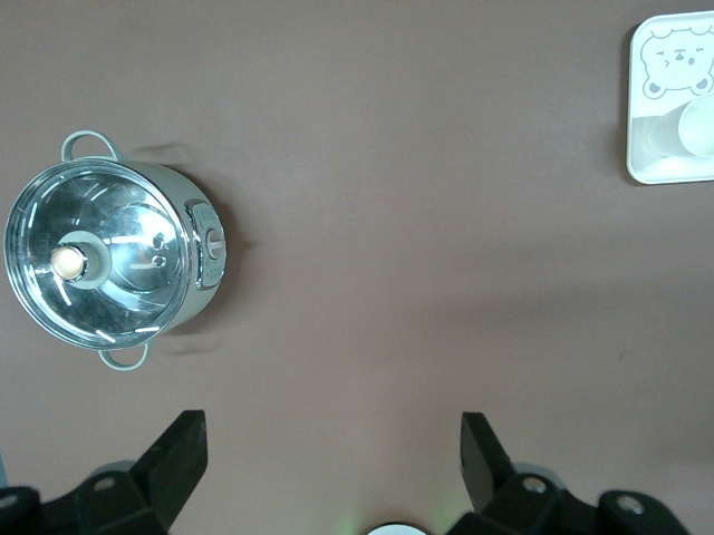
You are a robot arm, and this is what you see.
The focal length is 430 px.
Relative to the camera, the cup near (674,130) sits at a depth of 56.0 centimeters.
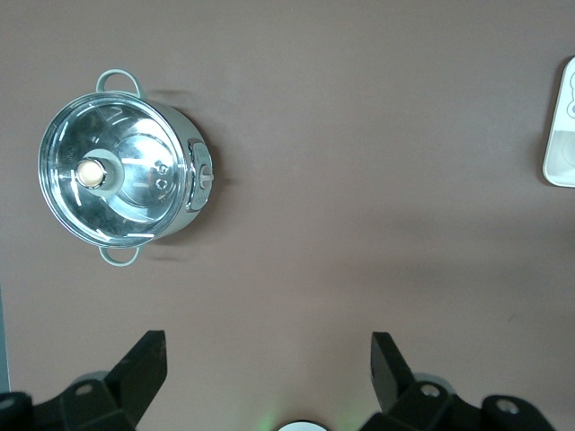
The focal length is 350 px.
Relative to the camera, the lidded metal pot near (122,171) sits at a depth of 50.8 centimeters.
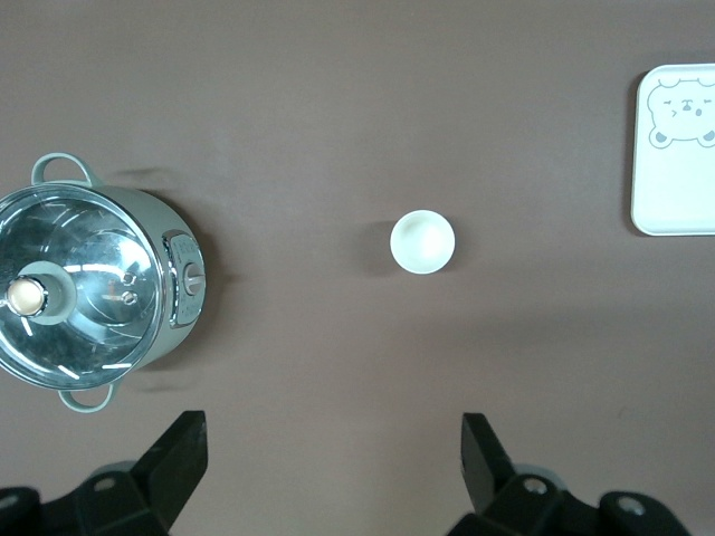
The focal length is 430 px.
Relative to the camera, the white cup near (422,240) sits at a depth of 56.2 centimeters.
